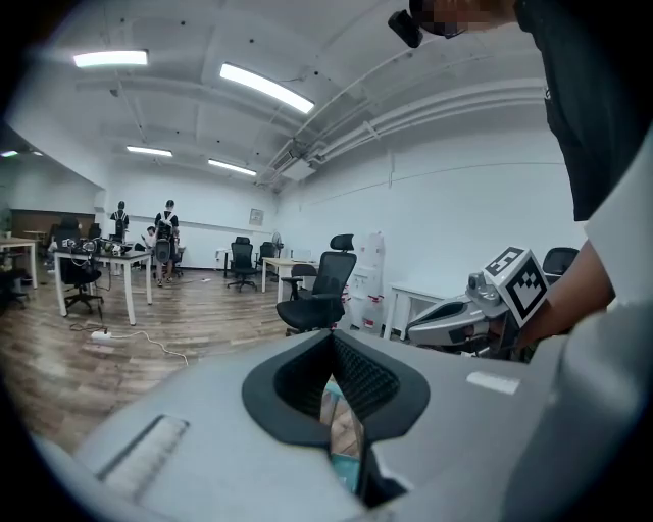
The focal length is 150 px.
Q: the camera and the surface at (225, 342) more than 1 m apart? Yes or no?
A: yes
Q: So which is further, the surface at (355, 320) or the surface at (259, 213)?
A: From the camera's viewpoint, the farther of the surface at (355, 320) and the surface at (259, 213) is the surface at (259, 213).
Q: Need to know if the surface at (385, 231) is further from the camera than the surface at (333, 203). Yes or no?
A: no
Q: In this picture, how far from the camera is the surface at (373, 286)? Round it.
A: The surface at (373, 286) lies at roughly 2.0 m from the camera.
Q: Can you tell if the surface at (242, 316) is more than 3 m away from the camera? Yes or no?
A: no
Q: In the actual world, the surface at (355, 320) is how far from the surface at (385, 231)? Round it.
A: Between the surface at (355, 320) and the surface at (385, 231), the distance is 1.3 m.
